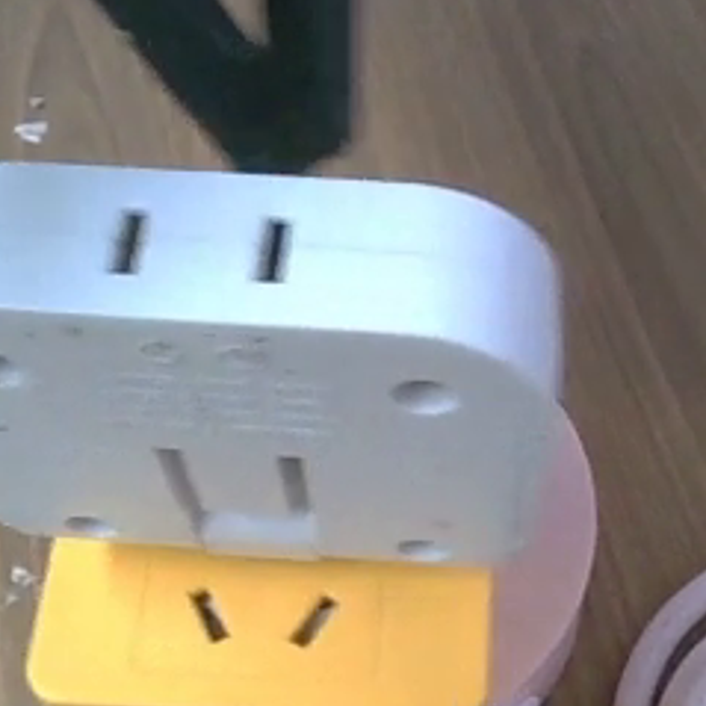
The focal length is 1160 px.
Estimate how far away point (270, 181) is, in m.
0.104
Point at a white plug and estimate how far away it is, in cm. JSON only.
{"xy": [220, 355], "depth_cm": 10.3}
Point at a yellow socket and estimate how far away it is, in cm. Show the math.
Position in the image: (264, 680)
Edges: (27, 669), (486, 701)
Apparent size = sqrt((486 - 27)**2 + (701 - 669)**2) = 460 px
Physical size ~ 5.8 cm
Depth = focal length * physical size / apparent size = 1160 * 5.8 / 460 = 14.6 cm
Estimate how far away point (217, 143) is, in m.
0.143
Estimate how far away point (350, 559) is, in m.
0.151
